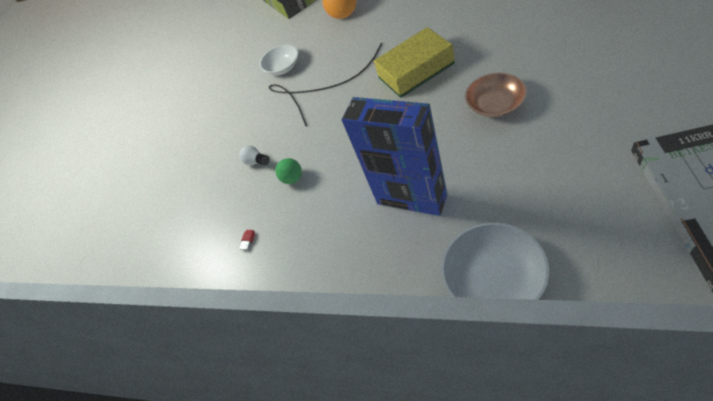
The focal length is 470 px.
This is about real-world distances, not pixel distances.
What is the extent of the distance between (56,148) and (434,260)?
0.810 meters

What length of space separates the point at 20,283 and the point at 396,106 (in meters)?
0.482

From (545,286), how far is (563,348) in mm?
108

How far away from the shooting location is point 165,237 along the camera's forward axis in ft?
2.383

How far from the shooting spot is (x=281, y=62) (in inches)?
35.12

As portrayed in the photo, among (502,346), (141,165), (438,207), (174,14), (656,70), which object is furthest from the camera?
(174,14)

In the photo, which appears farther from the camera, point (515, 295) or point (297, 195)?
point (297, 195)

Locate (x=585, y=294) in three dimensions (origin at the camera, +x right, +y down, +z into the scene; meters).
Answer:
(0.252, 0.104, 0.512)

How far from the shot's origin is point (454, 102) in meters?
0.721

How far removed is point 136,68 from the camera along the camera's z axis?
3.378ft

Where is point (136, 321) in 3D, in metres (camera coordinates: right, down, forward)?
(-0.255, 0.140, 0.539)

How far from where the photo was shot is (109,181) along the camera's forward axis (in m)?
0.840

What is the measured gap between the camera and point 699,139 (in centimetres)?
55.9

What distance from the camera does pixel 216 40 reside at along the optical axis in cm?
100.5

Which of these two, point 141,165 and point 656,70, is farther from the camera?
point 141,165

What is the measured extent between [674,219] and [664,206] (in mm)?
23

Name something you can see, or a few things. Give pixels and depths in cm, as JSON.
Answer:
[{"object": "bulb", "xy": [253, 156], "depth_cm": 73.8}, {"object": "sponge", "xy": [414, 61], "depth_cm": 73.9}, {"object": "bowl", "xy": [278, 60], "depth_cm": 89.7}]

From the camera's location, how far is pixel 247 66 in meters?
0.922
